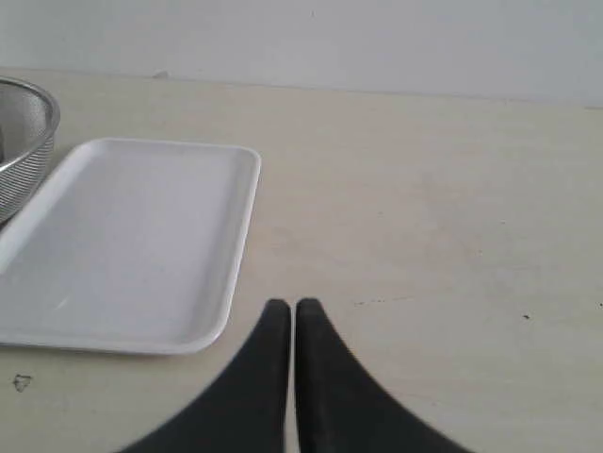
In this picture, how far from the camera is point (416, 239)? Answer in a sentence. The camera is 41.8 cm from point (416, 239).
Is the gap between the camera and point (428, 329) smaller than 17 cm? no
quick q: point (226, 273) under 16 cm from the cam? no
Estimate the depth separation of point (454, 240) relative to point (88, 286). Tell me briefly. 6.1 cm, approximately.
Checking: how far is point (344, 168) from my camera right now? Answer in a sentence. Point (344, 168) sits about 51.0 cm away.
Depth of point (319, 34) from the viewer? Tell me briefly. Estimated at 63.1 cm.
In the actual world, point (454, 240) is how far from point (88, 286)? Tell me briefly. Close to 30.9 cm.
